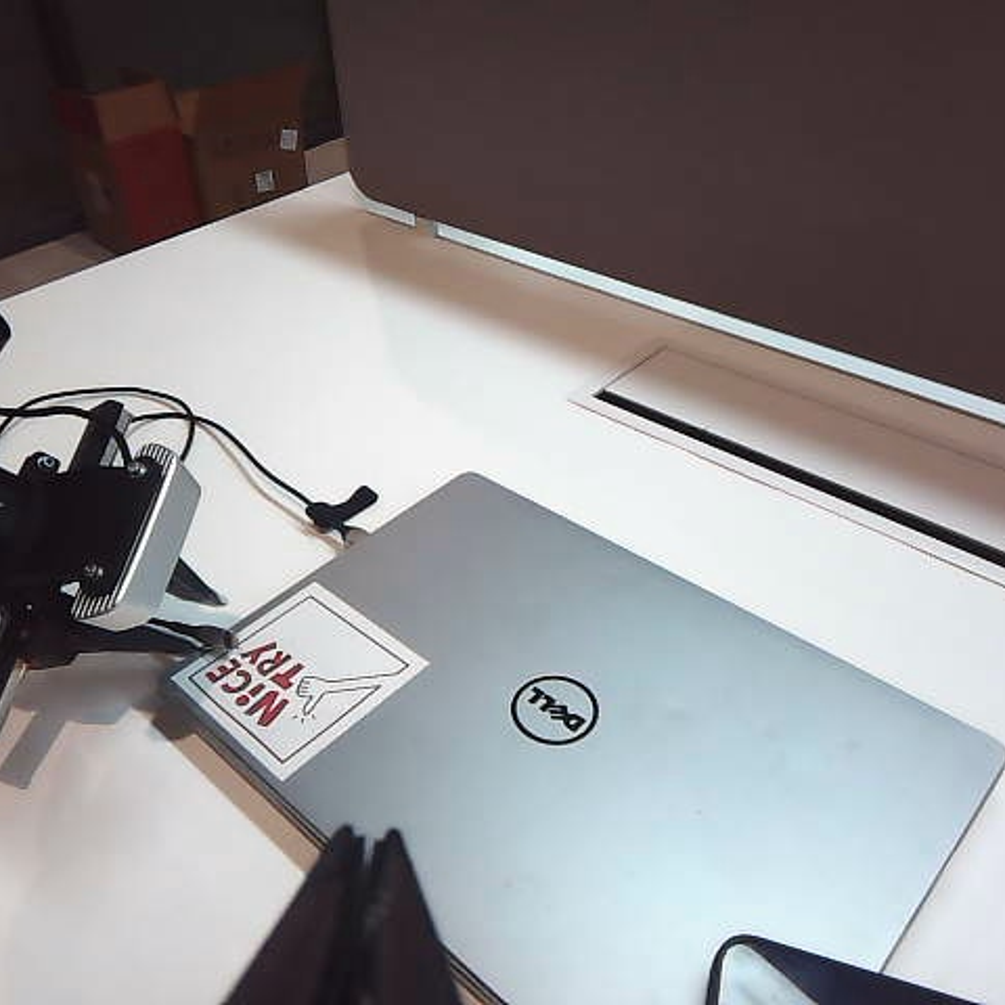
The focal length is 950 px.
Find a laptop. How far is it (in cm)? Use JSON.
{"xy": [629, 775], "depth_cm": 41.1}
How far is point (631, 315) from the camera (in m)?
0.791
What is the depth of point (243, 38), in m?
2.929
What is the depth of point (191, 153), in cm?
293.7
